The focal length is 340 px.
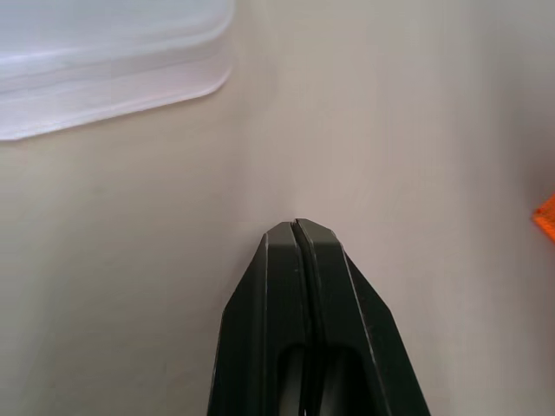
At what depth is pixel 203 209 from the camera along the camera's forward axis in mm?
99

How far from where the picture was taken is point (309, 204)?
0.108 meters

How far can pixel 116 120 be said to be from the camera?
0.332ft

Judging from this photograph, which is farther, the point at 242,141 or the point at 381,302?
the point at 242,141

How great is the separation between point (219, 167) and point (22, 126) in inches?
2.16

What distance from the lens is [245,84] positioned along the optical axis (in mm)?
113

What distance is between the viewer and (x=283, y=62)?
11.6 centimetres

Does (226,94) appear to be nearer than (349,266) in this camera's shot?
No

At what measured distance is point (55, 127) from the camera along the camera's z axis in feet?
0.311

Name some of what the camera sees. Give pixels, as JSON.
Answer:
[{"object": "box", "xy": [105, 61]}]

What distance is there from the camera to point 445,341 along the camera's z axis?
103 mm

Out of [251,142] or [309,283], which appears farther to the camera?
[251,142]

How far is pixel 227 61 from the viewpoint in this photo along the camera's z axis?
111 mm

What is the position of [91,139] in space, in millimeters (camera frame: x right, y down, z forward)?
(-52, -19, 98)

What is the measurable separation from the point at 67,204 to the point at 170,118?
3.9 centimetres

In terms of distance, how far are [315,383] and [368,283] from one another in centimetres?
2.1

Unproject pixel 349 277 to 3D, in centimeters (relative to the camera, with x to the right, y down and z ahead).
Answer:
(1.5, 1.4, 6.7)

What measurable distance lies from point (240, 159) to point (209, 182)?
0.013m
